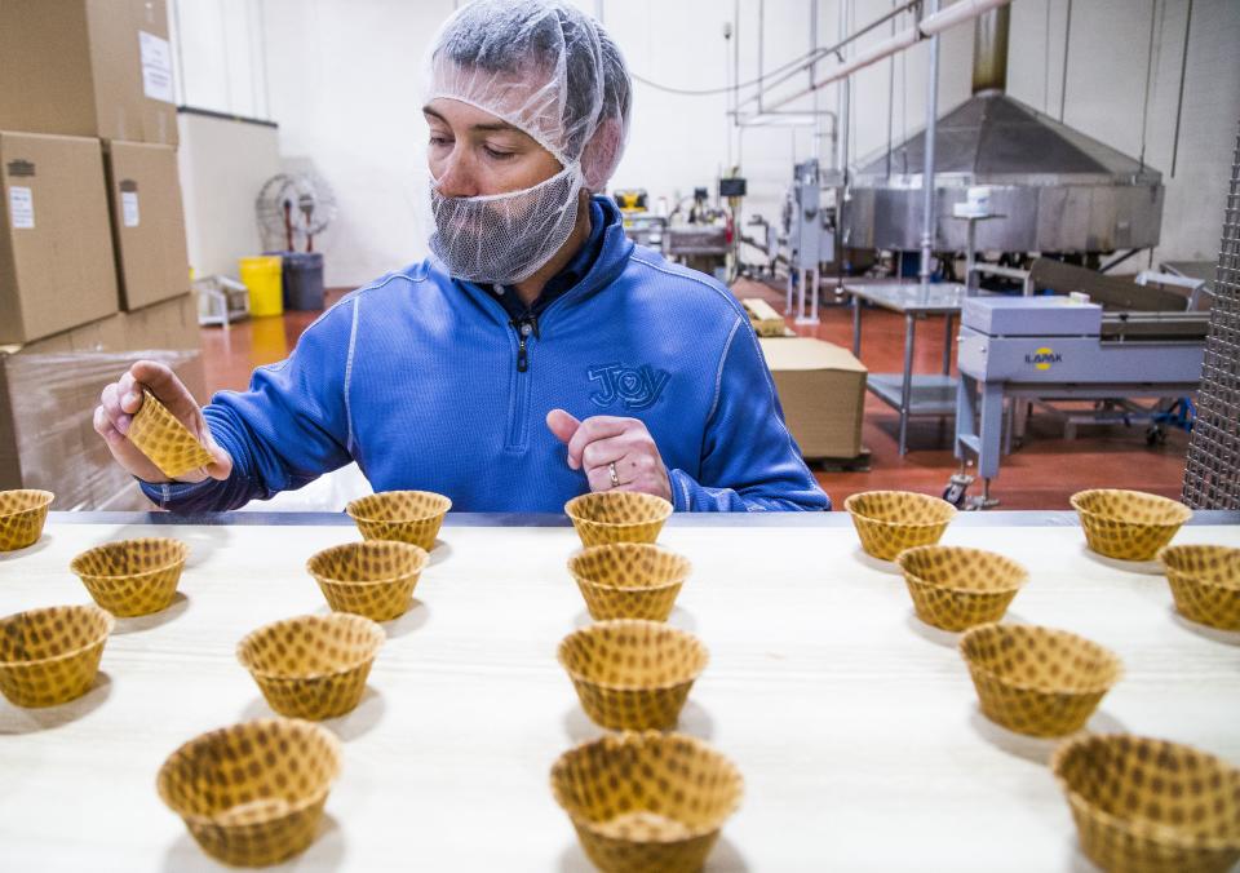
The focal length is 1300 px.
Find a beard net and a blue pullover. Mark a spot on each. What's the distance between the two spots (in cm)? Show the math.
Beard net: at (505, 229), depth ≈ 140.9 cm
Blue pullover: at (500, 389), depth ≈ 143.5 cm
Difference in the image plane ≈ 17.3 cm
Depth difference = 143.5 - 140.9 = 2.6 cm
Straight-line distance = sqrt(difference in the image plane^2 + depth difference^2) = sqrt(17.3^2 + 2.6^2) = 17.5 cm
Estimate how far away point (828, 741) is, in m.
0.935
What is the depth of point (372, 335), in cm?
146.9
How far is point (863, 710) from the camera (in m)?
0.959
